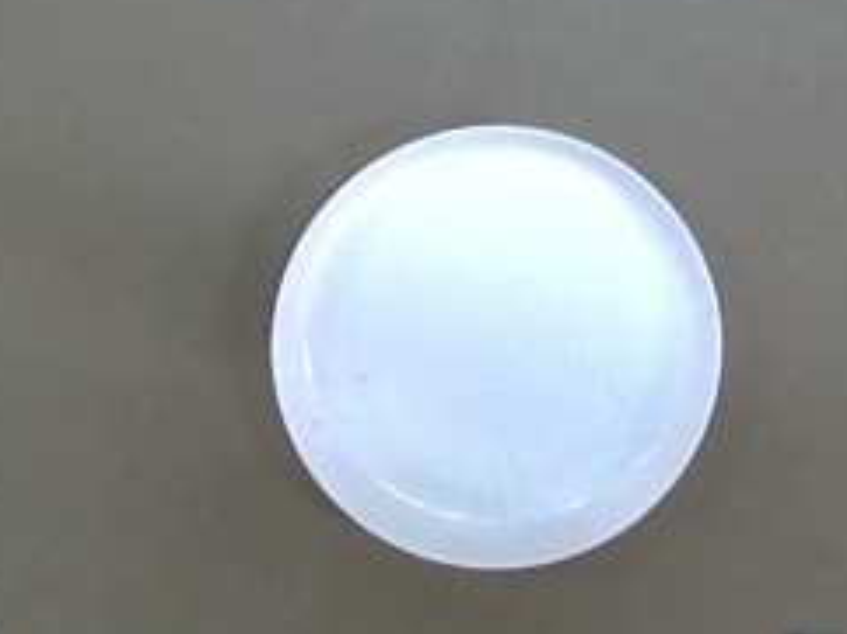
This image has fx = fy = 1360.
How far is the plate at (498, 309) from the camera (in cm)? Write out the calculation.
Real span ≈ 18.3 cm
Edges: (274, 348), (719, 348)
Span in the image = 719 − 274 = 445 px
Distance = focal length × real span ÷ span in the image = 1360 × 18.3 ÷ 445 = 55.9 cm
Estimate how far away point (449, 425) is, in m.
0.570
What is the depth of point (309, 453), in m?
0.565
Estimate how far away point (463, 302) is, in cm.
56.6
